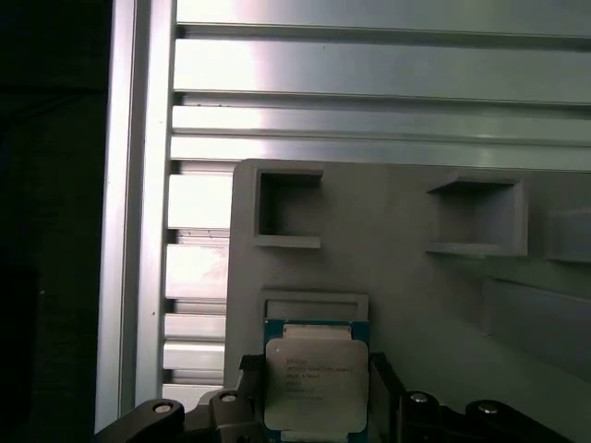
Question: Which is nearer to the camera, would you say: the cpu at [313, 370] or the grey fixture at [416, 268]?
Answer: the cpu

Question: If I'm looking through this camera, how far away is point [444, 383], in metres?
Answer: 0.201 m

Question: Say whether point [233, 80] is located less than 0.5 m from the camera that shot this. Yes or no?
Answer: yes

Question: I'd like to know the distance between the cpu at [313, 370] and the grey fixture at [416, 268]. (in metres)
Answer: 0.088 m

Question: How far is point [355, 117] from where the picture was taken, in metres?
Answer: 0.213 m

